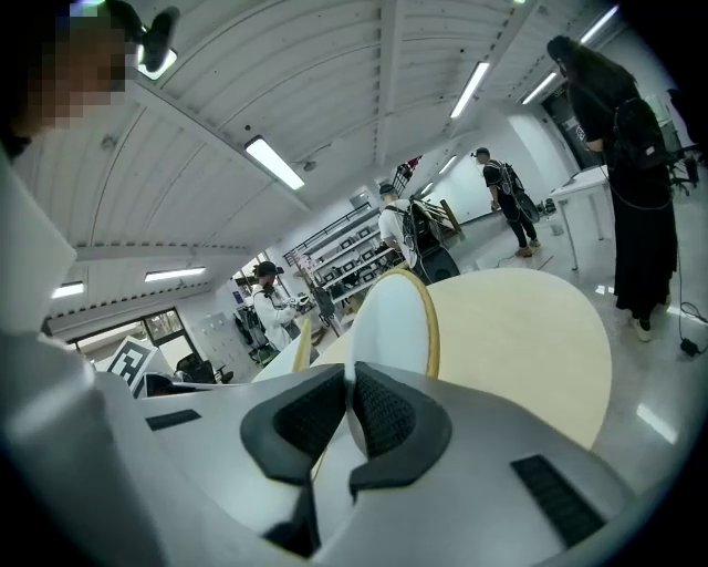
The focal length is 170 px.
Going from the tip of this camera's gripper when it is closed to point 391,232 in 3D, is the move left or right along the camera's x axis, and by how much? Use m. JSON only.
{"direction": "right", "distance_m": 0.459}

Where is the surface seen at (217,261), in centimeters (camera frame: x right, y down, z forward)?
(-330.1, -47.0, 347.9)

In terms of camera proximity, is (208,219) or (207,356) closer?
(208,219)

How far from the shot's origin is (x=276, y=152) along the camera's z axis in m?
1.471

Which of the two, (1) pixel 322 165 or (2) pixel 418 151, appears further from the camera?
(2) pixel 418 151

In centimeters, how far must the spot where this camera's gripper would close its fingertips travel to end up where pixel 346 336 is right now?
80.9

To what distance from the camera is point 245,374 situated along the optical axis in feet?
11.674

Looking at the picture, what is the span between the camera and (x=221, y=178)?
1646 mm

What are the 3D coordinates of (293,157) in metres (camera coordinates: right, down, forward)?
(-0.864, -1.857, 2.117)

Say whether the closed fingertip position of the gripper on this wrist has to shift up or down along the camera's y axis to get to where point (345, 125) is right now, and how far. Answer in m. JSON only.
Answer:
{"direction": "up", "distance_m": 2.360}

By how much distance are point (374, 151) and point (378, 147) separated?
208 mm

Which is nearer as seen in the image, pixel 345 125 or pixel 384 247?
pixel 345 125

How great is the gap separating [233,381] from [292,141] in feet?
16.248

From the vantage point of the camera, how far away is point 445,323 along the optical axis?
50.3cm

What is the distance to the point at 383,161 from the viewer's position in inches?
122.70

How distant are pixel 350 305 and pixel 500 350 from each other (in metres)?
3.529

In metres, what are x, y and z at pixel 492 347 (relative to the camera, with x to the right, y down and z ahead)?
(0.322, 0.150, 0.298)

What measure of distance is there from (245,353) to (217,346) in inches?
33.25

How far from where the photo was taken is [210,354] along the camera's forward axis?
309.5 cm

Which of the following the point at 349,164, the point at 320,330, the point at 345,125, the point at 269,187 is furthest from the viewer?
the point at 320,330

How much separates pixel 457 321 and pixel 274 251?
6578 mm

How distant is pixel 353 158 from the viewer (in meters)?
2.931

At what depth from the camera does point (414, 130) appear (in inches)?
105.75

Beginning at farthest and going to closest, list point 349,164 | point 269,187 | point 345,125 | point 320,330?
point 320,330, point 349,164, point 269,187, point 345,125

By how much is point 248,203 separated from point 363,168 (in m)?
2.620

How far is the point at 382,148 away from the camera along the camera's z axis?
271.1 cm

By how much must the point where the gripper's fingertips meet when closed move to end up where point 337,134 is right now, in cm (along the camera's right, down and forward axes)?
(-19.4, -230.1, 197.5)
